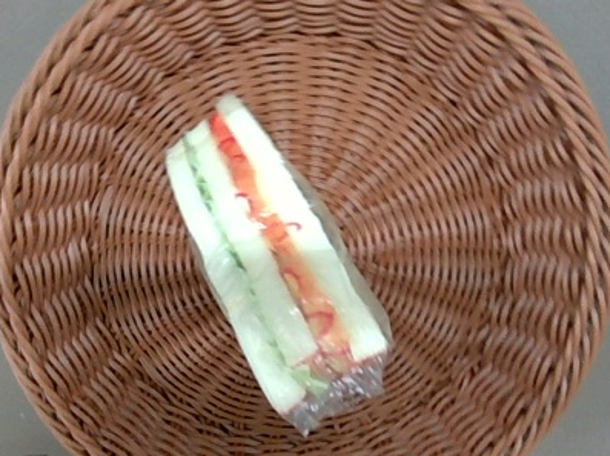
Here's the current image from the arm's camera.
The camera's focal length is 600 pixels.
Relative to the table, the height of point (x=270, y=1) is 32 millimeters.
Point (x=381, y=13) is 33 millimeters above the table.
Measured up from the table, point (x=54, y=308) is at 33 millimeters.
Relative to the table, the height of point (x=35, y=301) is 42 millimeters.
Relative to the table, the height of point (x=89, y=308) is 16 millimeters.
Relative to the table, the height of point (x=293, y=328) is 122 millimeters.
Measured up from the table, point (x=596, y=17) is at 0 millimeters.
